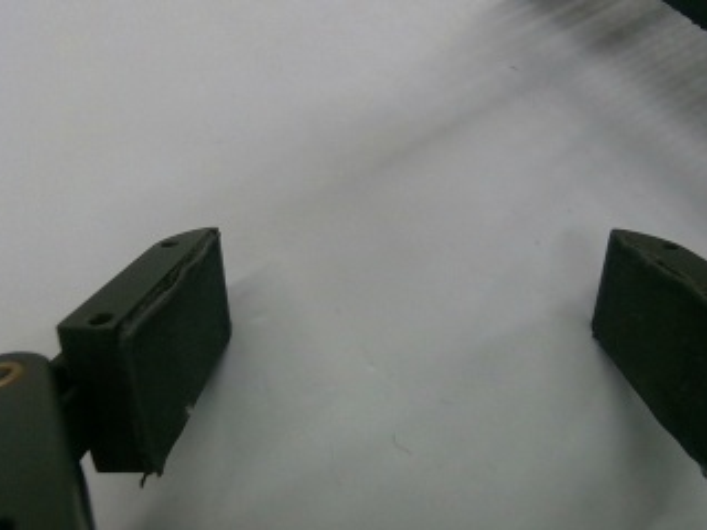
**Question:** Give the depth of the surface at column 414, row 250 relative to the camera. Round it. Write numbers in words.
**Answer:** Six inches

**Question:** How far into the scene is the surface at column 518, row 120, counting from the camera? Round it. Write numbers in words.
**Answer:** Six inches

**Question:** What's the distance from my viewpoint to the surface at column 120, row 109? Round it. Write numbers in words.
**Answer:** Seven inches

**Question:** If I'm looking through this camera, how far away is the surface at column 482, row 378? Round it. Write numbers in words.
**Answer:** Five inches

**Question:** What's the spatial distance between the surface at column 522, row 409 and the surface at column 195, row 447? Round it. Write numbers in words.
**Answer:** Three inches

**Question:** If I drew a straight line from the surface at column 518, row 120 to the surface at column 482, row 378, how long would it be? Round it. Write numbers in words.
**Answer:** Four inches

**Question:** Find out if the surface at column 195, row 447 is farther than 10 inches from the camera
**Answer:** No

**Question:** Could you estimate how far the surface at column 619, row 387 is from the camera? Round it. Write numbers in words.
**Answer:** Five inches

